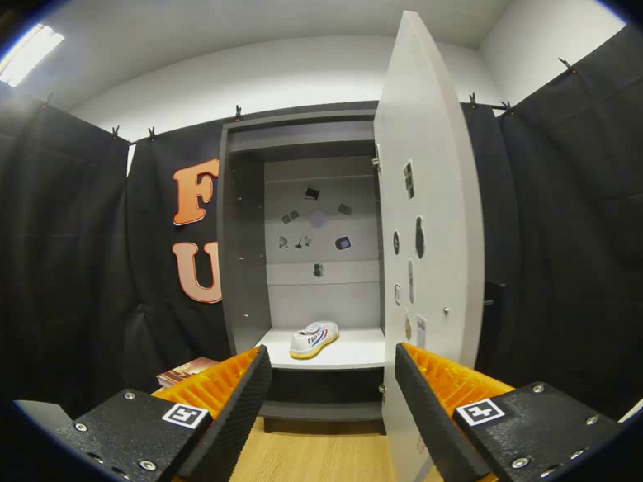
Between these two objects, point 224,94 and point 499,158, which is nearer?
point 499,158

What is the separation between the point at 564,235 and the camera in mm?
665

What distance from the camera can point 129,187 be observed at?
41.09 inches

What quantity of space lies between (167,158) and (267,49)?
116.9 centimetres

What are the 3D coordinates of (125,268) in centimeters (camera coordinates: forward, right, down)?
(97.3, -87.6, 14.4)

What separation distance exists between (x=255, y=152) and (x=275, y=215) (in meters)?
0.26

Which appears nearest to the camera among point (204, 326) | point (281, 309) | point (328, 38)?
point (281, 309)

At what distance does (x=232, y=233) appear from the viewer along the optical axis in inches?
22.55

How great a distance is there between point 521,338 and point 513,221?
0.56 m

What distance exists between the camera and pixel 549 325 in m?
0.69

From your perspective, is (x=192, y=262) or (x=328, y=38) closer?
(x=192, y=262)

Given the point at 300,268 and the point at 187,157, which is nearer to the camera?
the point at 300,268

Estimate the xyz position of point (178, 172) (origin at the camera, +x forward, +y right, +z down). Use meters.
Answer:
(1.054, -0.641, -0.343)

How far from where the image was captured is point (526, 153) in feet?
2.66

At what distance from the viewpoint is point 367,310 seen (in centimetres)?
77.7

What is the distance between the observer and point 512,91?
1.12 meters

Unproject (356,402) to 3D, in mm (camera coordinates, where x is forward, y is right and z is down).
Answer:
(579, 83, 480)

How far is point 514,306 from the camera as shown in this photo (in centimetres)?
86.4

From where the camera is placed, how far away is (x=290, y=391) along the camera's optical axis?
647 millimetres

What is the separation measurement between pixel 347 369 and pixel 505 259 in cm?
79.7

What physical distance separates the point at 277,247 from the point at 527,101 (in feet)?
3.95

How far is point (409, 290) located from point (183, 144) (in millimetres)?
1207

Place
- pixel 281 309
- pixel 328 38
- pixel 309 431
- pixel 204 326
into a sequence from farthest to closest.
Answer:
1. pixel 328 38
2. pixel 204 326
3. pixel 281 309
4. pixel 309 431
